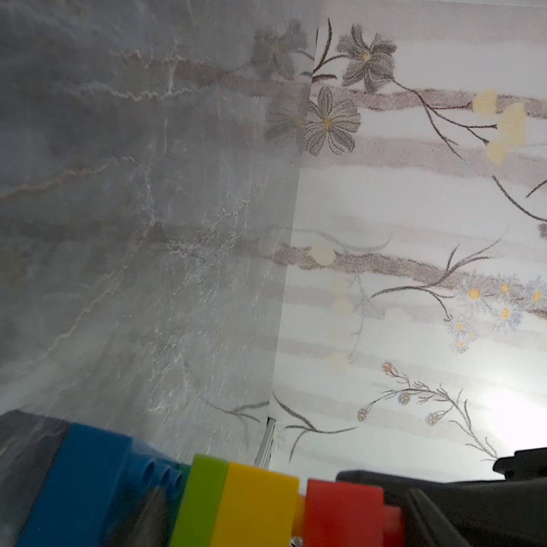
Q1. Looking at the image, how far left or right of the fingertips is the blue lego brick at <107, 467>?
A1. 45 millimeters to the left.

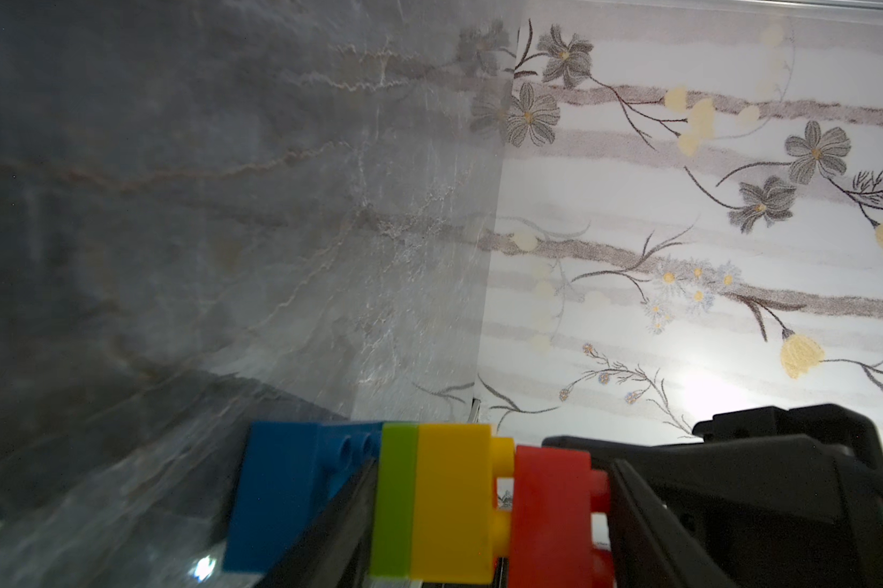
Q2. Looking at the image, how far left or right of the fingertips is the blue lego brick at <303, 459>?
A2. 48 millimeters to the left.

